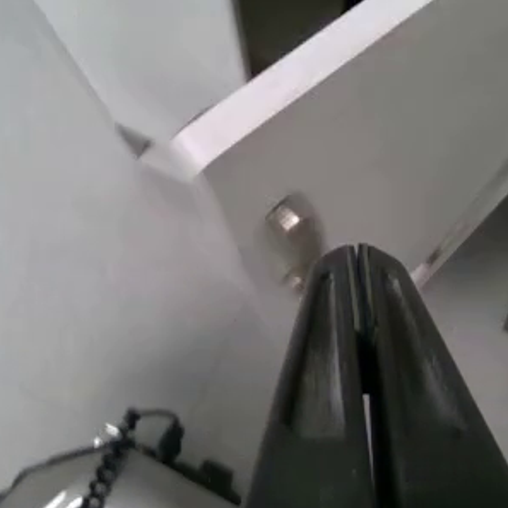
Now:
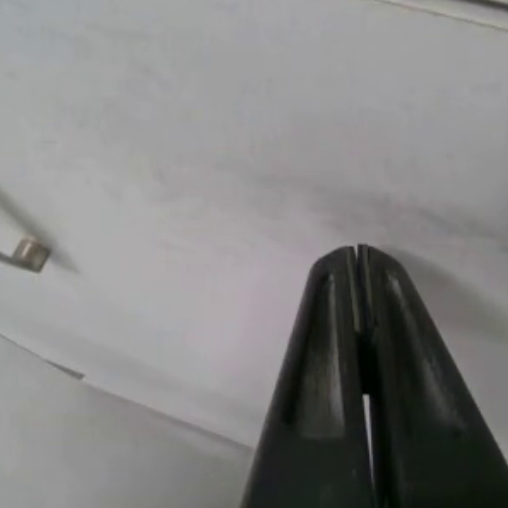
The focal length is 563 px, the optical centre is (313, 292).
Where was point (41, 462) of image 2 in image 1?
[103, 225]
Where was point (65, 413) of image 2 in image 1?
[125, 185]
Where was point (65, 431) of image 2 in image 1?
[125, 201]
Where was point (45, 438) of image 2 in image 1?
[107, 205]
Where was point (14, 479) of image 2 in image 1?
[79, 237]
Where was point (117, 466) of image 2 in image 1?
[168, 234]
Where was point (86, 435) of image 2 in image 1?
[142, 206]
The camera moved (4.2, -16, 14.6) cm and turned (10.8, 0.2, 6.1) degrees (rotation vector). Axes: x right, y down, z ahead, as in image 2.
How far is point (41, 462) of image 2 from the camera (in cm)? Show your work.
In image 1: (103, 225)
Lens distortion: small
Without the rotation = (103, 225) rotated by (-10.8, -0.2, -6.1) degrees = (101, 354)
Shift in y = 354 − 462 = -108 px
Pixels from centre = 354 − 292 = 62 px
Depth = (focal length × move down − pixels from centre × move ahead) ÷ shift = (563 × (-16) − 62 × 14.6) ÷ (-108) = (-9008 − 905.2) ÷ (-108) = -9913.2 ÷ (-108) = 91.8 cm
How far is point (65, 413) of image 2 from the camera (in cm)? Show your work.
In image 1: (125, 185)
Lens distortion: small
Without the rotation = (125, 185) rotated by (-10.8, -0.2, -6.1) degrees = (121, 312)
Shift in y = 312 − 413 = -101 px
Pixels from centre = 312 − 292 = 20 px
Depth = (focal length × move down − pixels from centre × move ahead) ÷ shift = (563 × (-16) − 20 × 14.6) ÷ (-101) = (-9008 − 292) ÷ (-101) = -9300 ÷ (-101) = 92.1 cm
